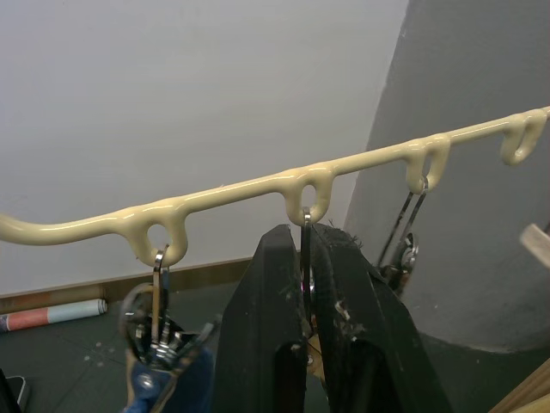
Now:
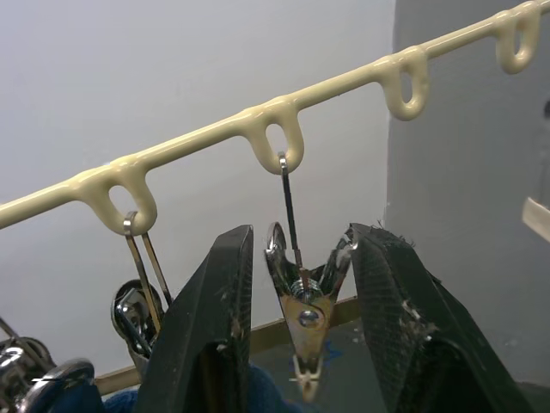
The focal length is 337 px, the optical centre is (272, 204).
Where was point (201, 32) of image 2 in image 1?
out of view
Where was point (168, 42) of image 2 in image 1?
out of view
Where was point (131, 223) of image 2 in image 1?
moved
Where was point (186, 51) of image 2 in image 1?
out of view
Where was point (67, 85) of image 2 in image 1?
out of view
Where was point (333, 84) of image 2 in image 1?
moved
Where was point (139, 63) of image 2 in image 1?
out of view
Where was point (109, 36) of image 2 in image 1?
out of view
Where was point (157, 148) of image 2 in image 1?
moved
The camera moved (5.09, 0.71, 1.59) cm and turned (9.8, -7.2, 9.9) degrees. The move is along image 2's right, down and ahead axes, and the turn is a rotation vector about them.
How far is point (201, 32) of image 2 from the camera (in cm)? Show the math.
Same point in image 1: out of view, so can't triangulate
Depth ≈ 67.8 cm
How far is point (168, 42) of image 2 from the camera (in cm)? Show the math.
Same point in image 1: out of view, so can't triangulate
Depth ≈ 66.9 cm
